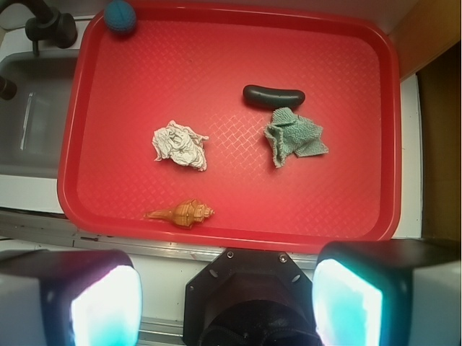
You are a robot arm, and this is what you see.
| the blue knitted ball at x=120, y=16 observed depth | 28.7 centimeters |
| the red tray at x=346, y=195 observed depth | 28.6 centimeters |
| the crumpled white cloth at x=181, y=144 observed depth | 26.5 centimeters |
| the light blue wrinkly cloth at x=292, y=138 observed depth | 27.1 centimeters |
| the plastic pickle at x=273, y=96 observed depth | 28.2 centimeters |
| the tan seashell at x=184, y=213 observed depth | 26.9 centimeters |
